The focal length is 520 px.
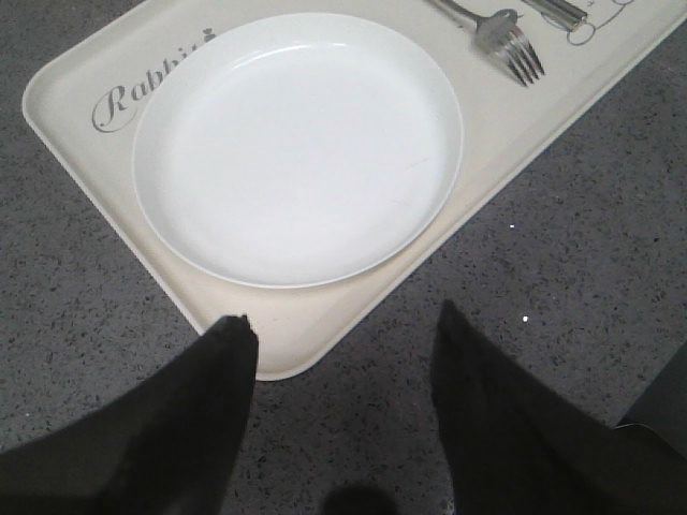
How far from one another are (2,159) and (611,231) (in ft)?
1.176

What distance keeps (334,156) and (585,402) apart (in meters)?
0.179

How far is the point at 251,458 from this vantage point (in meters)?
0.239

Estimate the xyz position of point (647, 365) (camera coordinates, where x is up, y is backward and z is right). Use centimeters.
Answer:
(-6.1, -24.4, 13.9)

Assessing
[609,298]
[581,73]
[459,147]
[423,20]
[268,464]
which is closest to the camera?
[268,464]

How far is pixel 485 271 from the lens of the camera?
270mm

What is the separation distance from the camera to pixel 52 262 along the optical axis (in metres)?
0.295

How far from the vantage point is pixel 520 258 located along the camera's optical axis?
0.893ft

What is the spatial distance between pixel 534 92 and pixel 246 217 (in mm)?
185

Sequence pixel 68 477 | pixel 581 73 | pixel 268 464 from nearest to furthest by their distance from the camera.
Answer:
1. pixel 68 477
2. pixel 268 464
3. pixel 581 73

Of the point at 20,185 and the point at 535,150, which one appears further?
the point at 20,185

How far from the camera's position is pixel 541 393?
8.5cm

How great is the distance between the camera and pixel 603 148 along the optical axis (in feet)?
0.972

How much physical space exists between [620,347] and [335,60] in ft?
0.753

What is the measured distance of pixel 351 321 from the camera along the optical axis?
0.837 ft

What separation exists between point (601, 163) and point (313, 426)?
0.207 metres

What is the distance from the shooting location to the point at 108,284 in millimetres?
286

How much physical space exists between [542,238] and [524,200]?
24 mm

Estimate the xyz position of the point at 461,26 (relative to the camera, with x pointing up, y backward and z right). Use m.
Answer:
(0.135, -0.345, 0.076)

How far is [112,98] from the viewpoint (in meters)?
0.343

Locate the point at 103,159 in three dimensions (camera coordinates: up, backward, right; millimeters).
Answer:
(45, -322, -146)

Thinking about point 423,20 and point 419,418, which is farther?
point 423,20

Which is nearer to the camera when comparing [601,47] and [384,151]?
[384,151]
